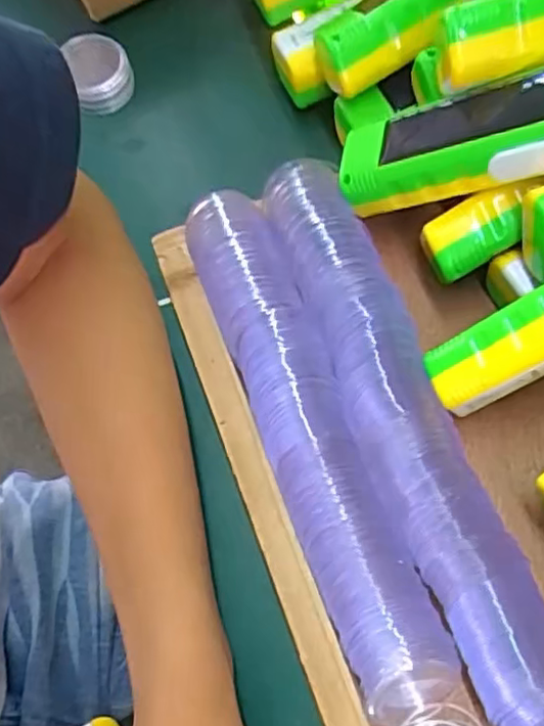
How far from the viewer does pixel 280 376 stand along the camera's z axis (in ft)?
1.055

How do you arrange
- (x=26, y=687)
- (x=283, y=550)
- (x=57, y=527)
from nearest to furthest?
(x=283, y=550)
(x=26, y=687)
(x=57, y=527)

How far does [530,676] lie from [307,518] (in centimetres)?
11.9

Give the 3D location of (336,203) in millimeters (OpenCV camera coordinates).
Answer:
(35, -79, 361)

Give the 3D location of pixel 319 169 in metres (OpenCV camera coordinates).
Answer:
(0.026, -0.097, 0.367)

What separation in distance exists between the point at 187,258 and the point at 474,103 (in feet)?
0.551

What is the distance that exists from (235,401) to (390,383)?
80mm

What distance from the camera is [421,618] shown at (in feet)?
0.869

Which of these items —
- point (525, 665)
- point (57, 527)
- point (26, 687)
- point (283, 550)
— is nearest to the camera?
point (525, 665)

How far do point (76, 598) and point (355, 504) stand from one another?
268 millimetres

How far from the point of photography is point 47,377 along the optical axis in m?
0.320

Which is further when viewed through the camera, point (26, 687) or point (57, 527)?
point (57, 527)

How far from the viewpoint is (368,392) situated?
31.2 centimetres

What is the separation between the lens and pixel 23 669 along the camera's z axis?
1.367ft

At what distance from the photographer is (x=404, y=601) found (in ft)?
0.877

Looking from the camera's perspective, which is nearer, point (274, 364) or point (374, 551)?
point (374, 551)

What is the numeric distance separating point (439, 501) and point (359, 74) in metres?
0.239

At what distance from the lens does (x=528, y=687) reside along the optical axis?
0.242 metres

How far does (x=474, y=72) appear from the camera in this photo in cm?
32.6

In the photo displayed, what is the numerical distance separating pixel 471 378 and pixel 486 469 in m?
0.053

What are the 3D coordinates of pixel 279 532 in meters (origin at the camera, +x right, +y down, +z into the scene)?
(0.004, 0.084, 0.304)

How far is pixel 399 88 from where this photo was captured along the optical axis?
1.307 ft

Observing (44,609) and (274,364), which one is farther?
(44,609)
